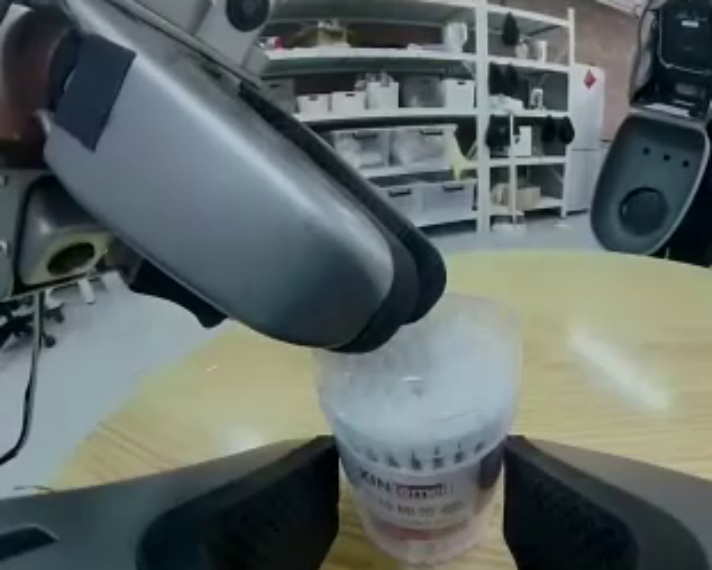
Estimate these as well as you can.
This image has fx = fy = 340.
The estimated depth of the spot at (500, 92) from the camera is 2.356 metres.
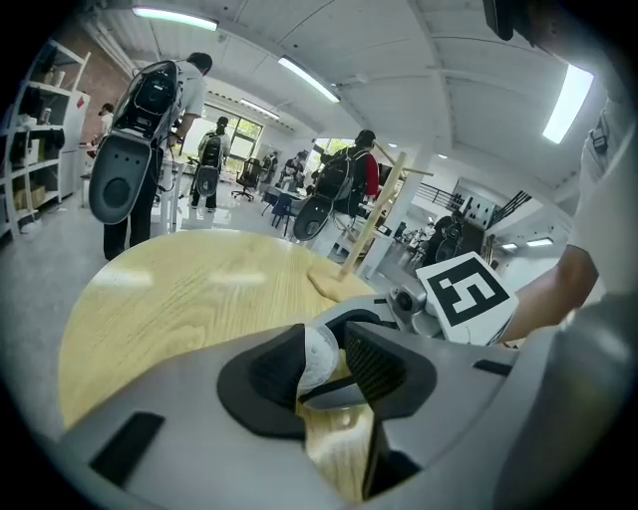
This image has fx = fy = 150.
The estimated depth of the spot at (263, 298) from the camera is 0.246 metres.
